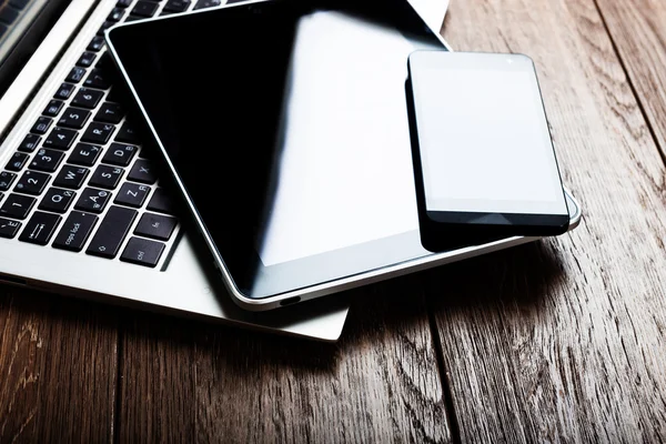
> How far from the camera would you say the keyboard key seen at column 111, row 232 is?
434mm
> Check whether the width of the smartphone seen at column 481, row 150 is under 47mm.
no
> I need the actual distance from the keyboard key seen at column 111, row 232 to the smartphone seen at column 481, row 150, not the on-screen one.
186mm
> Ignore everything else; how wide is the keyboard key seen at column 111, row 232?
14mm
